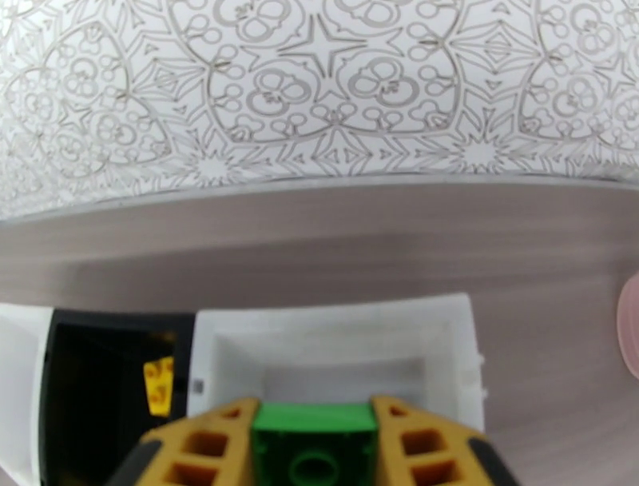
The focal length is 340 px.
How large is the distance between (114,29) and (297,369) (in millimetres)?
270

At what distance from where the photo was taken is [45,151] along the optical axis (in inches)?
10.73

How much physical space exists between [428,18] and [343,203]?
154mm

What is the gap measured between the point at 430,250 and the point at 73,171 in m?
0.388

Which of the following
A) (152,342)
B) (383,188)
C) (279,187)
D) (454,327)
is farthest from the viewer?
(279,187)

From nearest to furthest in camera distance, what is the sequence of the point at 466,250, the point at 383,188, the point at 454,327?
the point at 454,327
the point at 466,250
the point at 383,188

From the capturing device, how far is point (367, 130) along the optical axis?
0.823 ft

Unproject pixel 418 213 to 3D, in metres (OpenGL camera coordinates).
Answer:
(0.076, 0.024, -0.243)

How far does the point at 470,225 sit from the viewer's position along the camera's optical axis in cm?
22.9

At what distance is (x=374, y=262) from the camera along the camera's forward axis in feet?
0.751

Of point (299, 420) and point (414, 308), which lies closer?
point (299, 420)

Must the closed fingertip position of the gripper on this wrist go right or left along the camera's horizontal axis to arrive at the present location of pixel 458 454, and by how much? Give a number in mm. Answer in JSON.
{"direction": "right", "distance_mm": 29}

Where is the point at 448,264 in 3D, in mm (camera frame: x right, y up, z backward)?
(91, -13, -217)

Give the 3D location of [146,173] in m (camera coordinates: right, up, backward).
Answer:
(-0.178, 0.075, -0.310)

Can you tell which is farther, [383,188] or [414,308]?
[383,188]

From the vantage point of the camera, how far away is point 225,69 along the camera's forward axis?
8.15 inches

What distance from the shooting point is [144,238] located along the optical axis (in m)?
0.282

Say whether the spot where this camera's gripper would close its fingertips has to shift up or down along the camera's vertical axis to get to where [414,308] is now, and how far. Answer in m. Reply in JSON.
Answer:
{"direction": "up", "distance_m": 0.023}

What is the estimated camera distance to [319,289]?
0.742 feet

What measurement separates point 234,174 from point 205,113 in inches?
2.93

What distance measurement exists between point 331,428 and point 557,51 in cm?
26.2

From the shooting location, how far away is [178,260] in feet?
0.856

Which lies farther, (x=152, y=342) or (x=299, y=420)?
(x=152, y=342)

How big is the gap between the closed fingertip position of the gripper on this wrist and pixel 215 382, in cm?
6.1

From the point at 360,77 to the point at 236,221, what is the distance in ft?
0.488

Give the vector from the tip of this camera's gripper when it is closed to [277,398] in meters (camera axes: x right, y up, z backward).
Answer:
(-0.026, -0.045, -0.098)

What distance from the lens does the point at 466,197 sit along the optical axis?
0.242 meters
